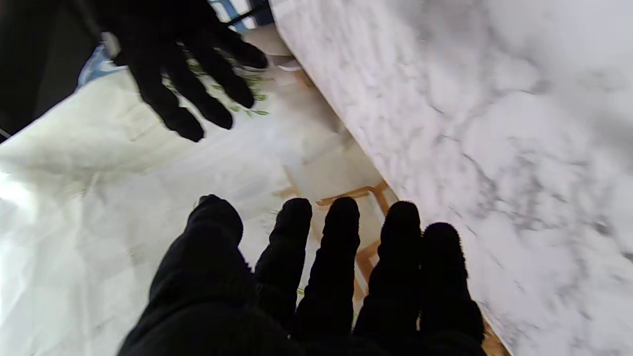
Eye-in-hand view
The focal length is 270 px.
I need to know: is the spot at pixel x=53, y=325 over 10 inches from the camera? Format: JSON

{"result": true}

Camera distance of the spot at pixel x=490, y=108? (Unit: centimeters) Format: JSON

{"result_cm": 21.7}

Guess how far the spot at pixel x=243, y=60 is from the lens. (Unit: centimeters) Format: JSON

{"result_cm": 26.9}

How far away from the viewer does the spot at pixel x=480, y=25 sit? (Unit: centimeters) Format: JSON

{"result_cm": 19.2}

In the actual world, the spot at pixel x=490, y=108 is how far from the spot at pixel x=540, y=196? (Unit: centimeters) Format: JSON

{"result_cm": 7.9}

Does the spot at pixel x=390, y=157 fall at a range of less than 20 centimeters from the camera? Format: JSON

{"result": false}

